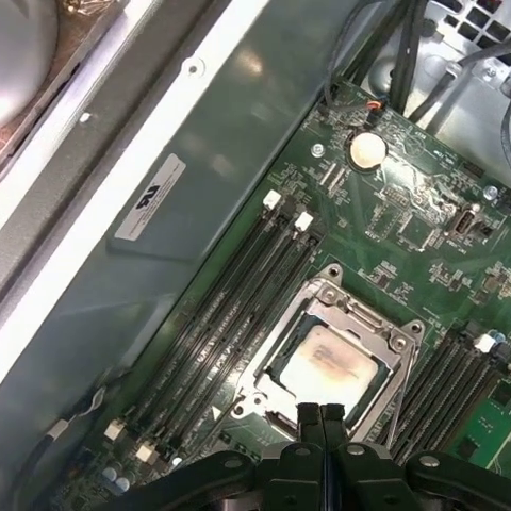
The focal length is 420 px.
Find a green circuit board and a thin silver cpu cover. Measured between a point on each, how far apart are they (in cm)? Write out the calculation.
Green circuit board: pixel (425, 229), depth ≈ 23.9 cm
Thin silver cpu cover: pixel (366, 319), depth ≈ 23.1 cm
Difference across the image ≈ 6.1 cm
Depth difference = 23.9 - 23.1 = 0.8 cm
Distance = √(difference across the image² + depth difference²) = √(6.1² + 0.8²) = 6.2 cm
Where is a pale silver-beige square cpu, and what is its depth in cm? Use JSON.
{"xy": [324, 367], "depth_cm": 22.8}
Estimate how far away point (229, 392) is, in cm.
23.5
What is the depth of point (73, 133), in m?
0.089
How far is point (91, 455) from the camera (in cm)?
23.5
